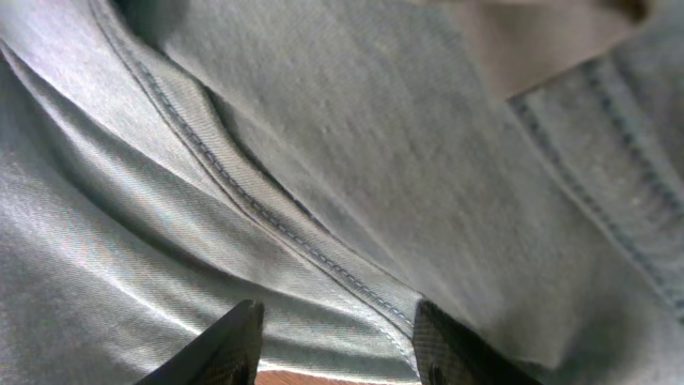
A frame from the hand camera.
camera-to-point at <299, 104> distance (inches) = 3.4
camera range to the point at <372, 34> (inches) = 3.0
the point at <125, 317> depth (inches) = 5.6
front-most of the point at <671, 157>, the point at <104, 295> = point at <671, 157>
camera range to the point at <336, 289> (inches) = 4.2
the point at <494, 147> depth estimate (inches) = 3.0
